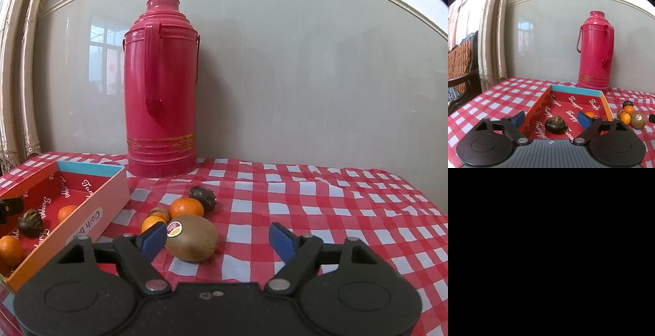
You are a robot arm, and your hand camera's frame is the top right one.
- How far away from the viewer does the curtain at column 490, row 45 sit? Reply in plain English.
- Maybe 46.9 centimeters.
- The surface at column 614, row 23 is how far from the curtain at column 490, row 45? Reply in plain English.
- Around 73.3 centimeters.
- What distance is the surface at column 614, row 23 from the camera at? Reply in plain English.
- That's 34.5 centimeters.
